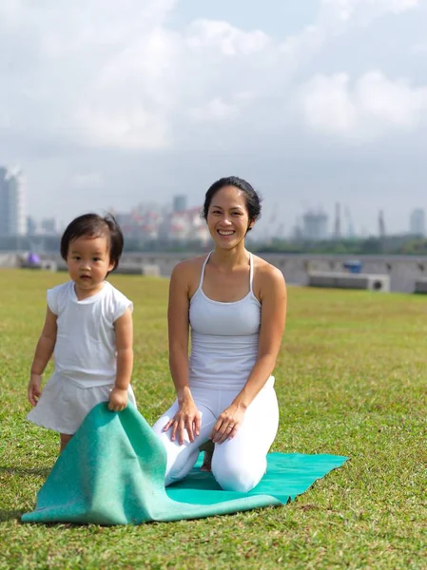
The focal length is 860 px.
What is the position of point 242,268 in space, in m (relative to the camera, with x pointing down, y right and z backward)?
(-0.10, 0.17, -5.06)

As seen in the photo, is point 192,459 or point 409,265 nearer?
point 192,459

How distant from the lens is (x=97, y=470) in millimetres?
3895

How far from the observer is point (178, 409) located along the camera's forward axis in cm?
490

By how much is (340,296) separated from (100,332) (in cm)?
1809

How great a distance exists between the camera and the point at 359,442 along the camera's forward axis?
19.3ft

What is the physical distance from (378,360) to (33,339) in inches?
179

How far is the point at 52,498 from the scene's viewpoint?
4.01m

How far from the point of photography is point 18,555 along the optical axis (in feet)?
11.4

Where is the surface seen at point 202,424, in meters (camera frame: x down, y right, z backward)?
(0.79, -0.06, -4.89)

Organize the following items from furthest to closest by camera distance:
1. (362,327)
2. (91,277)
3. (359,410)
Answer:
(362,327), (359,410), (91,277)

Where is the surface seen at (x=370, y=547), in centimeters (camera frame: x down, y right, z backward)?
(113, 67, -371)

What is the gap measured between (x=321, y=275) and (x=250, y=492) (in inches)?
886

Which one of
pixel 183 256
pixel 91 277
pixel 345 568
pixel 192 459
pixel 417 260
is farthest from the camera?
pixel 183 256

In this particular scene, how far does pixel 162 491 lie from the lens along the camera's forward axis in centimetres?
421

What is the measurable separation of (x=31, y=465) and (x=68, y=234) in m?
1.70

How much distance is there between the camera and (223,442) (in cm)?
470

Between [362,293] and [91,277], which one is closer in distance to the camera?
[91,277]

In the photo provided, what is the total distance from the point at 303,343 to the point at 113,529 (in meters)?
8.04

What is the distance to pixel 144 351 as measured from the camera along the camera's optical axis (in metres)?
10.5

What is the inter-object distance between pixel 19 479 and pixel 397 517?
2.05 m

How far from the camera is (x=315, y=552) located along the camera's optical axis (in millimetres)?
3615

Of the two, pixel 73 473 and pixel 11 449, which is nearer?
pixel 73 473
